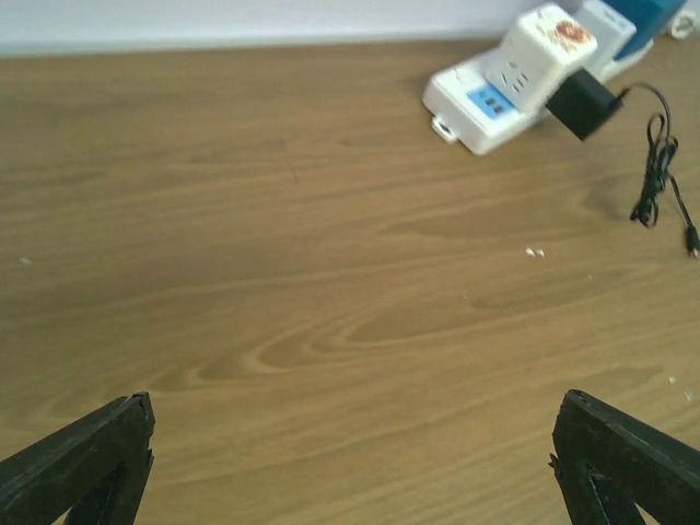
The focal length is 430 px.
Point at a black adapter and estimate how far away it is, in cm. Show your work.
Pixel: (582, 103)
Opposite edges: (562, 84), (604, 122)
Size in pixels = √((604 - 562)² + (122 - 84)²) = 57 px
Real size ≈ 4.7 cm
Depth = focal length × real size / size in pixels = 430 × 4.7 / 57 = 35.5 cm
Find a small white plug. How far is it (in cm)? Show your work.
Pixel: (548, 44)
Opposite edges: (511, 29), (563, 80)
Size in pixels = √((563 - 511)² + (80 - 29)²) = 73 px
Real size ≈ 5.9 cm
Depth = focal length × real size / size in pixels = 430 × 5.9 / 73 = 34.8 cm
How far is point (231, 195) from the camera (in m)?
0.318
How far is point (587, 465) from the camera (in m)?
0.080
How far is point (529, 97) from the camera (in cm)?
36.1
